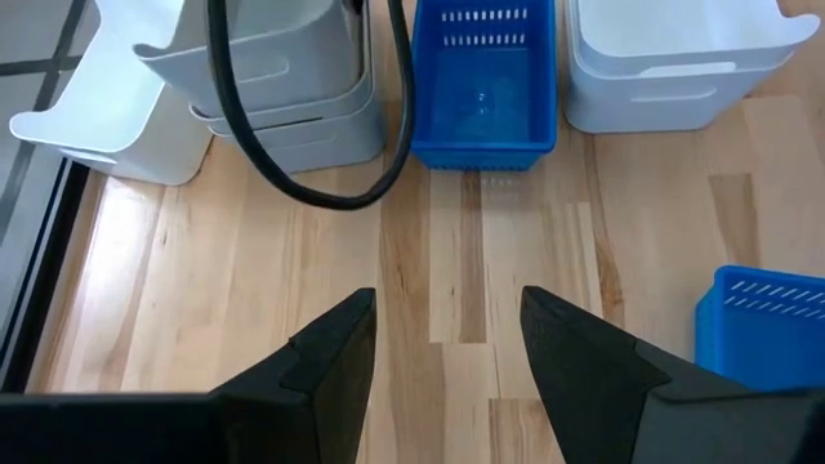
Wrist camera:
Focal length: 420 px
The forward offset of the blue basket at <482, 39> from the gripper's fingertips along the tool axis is 13.2 inches.
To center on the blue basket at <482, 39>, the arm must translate right.
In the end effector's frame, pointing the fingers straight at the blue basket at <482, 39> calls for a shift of 2.0 inches right and 3.8 inches up.
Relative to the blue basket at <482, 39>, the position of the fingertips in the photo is lower.
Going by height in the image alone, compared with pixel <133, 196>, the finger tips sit lower.
